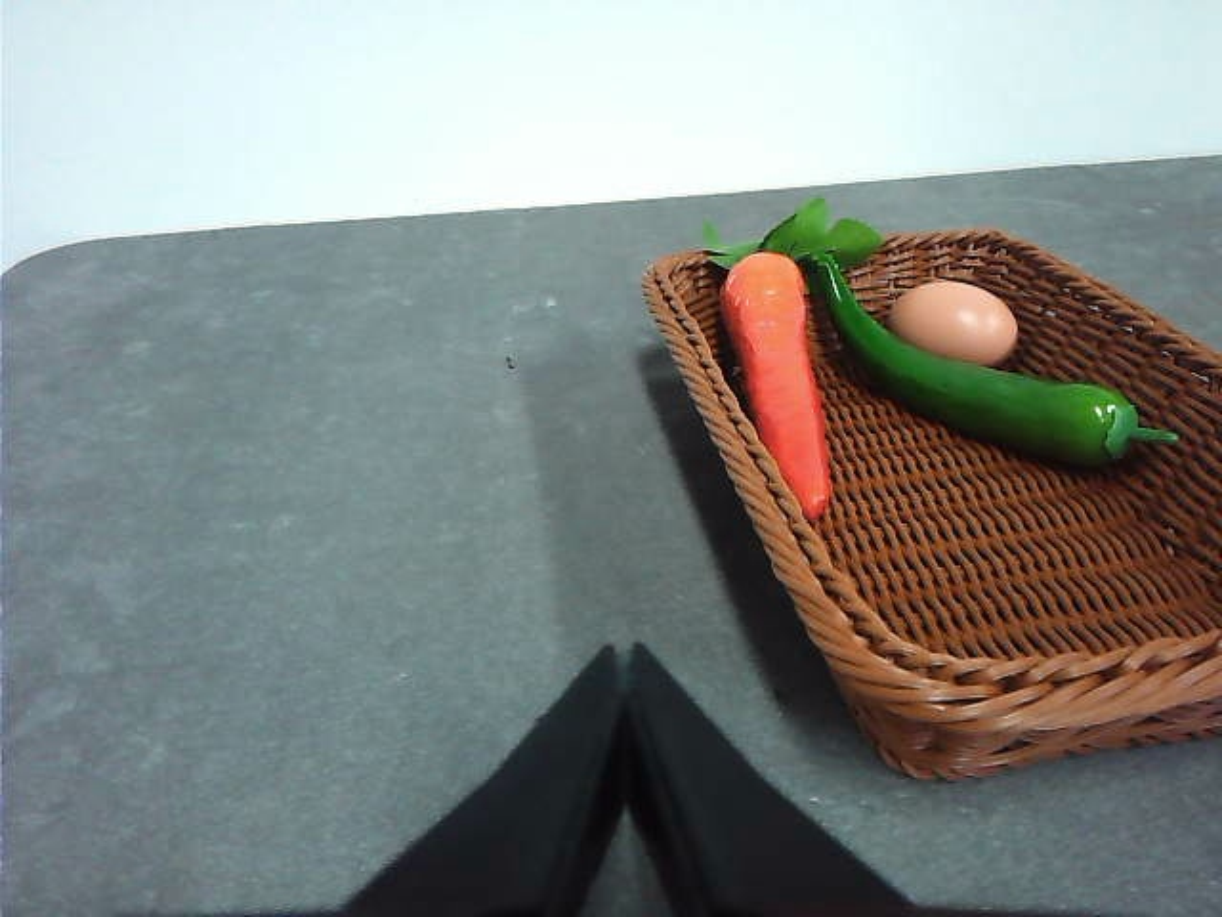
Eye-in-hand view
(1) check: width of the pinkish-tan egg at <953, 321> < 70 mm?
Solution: Yep
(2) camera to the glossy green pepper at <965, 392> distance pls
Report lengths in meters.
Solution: 0.371
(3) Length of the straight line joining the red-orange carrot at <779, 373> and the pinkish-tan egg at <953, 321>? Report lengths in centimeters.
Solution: 10.5
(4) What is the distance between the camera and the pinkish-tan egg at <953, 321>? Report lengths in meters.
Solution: 0.405
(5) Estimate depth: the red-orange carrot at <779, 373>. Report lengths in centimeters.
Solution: 35.7
